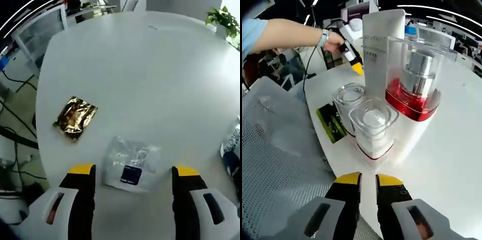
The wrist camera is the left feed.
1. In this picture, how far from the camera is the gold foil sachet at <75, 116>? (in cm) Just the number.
15.5
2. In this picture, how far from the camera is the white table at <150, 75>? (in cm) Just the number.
17.3
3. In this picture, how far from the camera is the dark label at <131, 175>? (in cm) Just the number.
11.5
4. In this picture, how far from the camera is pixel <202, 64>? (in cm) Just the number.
18.0
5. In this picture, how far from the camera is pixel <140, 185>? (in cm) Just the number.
10.9
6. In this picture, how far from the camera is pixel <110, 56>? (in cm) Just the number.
21.1
